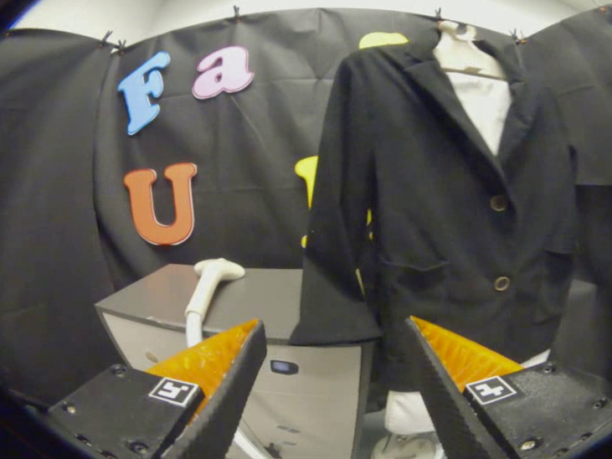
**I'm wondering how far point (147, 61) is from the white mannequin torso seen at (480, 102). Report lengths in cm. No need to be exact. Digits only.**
110

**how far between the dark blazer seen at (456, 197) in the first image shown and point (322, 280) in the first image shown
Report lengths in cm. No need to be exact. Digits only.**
24

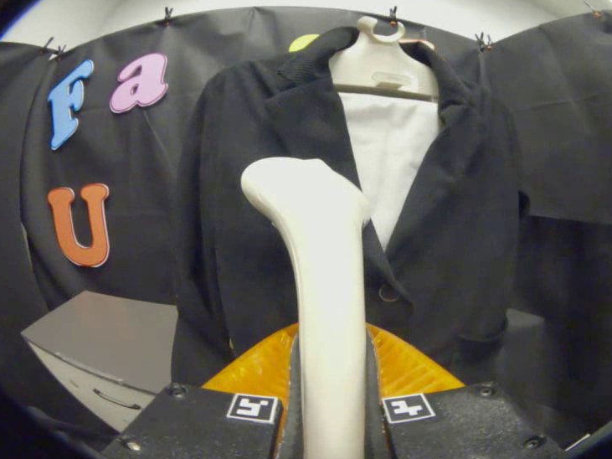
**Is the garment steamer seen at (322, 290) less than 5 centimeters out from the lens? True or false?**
False

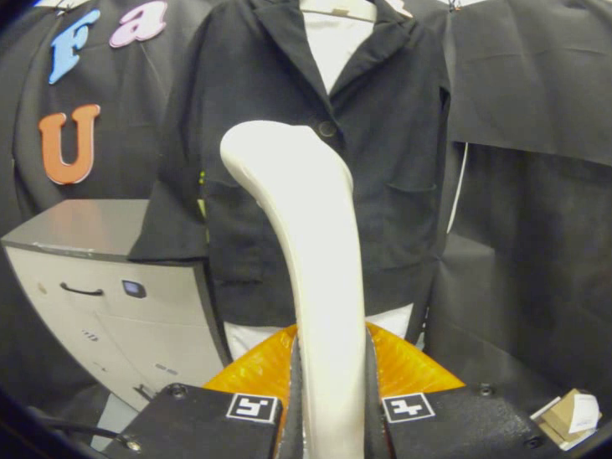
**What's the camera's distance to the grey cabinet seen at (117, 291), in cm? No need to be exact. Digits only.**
36

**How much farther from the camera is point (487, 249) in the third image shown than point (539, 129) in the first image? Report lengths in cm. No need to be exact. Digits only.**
52

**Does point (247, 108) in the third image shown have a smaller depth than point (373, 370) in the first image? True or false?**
True

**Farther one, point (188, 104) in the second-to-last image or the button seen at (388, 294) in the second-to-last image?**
point (188, 104) in the second-to-last image

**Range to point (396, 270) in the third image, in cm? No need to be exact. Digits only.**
40

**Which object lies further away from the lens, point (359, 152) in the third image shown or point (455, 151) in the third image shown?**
point (455, 151) in the third image shown

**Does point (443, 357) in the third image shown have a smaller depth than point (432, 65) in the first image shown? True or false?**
False

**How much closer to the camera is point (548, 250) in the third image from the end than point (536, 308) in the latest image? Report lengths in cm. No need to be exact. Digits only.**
26

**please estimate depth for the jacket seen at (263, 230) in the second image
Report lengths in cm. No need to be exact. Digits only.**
24

